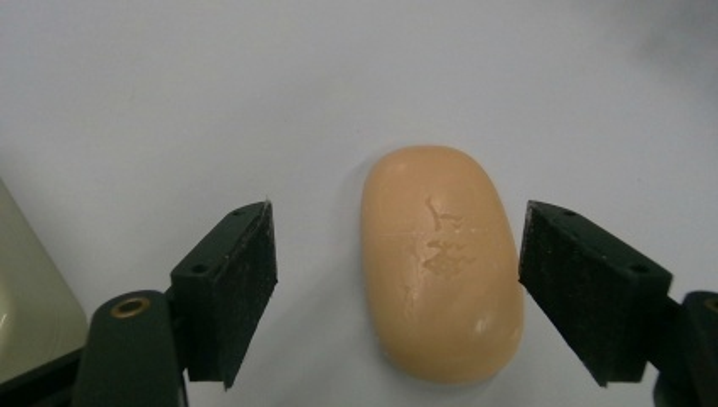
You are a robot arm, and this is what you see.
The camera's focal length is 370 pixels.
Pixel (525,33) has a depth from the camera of 21.5 cm.
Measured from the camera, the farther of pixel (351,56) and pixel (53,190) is pixel (351,56).
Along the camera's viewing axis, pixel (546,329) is 14.3 cm out.
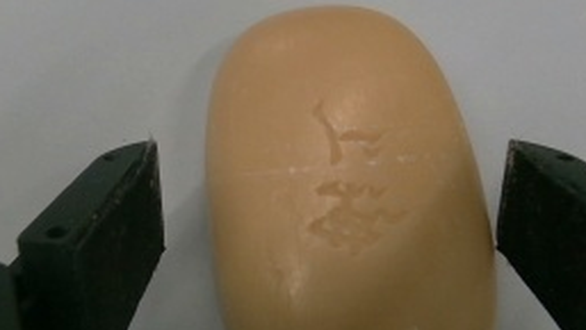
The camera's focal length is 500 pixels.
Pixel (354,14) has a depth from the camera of 11.7 cm.
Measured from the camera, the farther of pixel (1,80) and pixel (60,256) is pixel (1,80).
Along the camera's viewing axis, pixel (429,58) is 11.6 cm out.
